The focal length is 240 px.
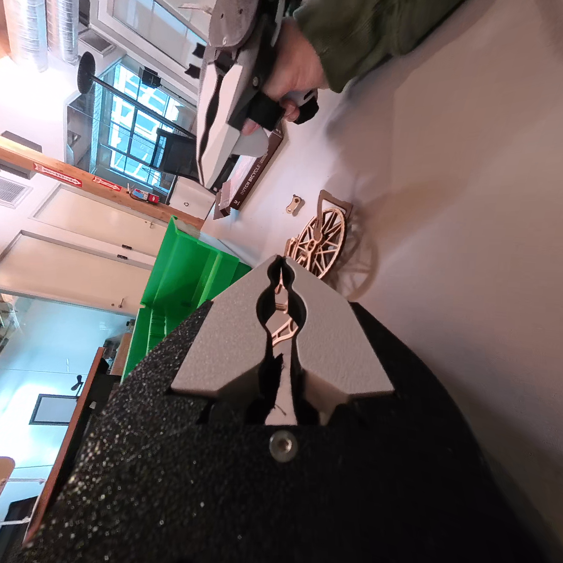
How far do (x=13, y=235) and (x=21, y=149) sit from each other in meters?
1.342

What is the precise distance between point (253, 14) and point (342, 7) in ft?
0.226

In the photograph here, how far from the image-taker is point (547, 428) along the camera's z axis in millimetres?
77

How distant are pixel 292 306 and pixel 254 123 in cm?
18.7

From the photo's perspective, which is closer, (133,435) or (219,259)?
(133,435)

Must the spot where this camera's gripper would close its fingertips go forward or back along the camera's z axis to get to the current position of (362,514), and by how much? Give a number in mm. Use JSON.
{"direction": "back", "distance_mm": 111}

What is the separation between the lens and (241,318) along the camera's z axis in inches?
3.44

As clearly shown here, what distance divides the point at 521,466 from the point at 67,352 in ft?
13.896

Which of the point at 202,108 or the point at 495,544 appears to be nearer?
the point at 495,544

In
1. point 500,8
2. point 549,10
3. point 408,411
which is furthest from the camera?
point 500,8

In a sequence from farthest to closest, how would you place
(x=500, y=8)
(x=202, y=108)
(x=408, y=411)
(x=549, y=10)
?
(x=202, y=108), (x=500, y=8), (x=549, y=10), (x=408, y=411)

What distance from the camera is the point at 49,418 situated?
180.4 centimetres

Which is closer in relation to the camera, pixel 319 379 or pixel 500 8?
pixel 319 379

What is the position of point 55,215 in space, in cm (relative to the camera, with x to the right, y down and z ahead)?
(-368.0, -107.7, 384.8)

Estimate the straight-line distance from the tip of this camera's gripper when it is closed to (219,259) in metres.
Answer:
0.149

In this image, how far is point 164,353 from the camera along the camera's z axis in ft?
0.243

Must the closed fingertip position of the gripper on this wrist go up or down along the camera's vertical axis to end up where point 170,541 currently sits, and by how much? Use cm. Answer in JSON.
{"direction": "down", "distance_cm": 5.7}

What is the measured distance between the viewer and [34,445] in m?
2.508

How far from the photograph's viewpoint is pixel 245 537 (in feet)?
0.126

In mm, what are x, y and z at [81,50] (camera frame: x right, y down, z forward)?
(-3641, -4207, 4298)

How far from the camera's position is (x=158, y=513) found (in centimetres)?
4.1

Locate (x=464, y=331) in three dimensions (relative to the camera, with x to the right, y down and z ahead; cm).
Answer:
(8.0, 2.2, 10.3)

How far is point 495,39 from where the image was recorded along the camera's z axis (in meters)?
0.129

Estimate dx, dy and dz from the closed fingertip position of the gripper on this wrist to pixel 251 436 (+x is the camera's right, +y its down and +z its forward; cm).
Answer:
(-0.7, 4.9, -10.1)

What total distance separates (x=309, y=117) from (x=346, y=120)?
5.5 centimetres

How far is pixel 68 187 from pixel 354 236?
5.868m

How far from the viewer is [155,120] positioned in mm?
4868
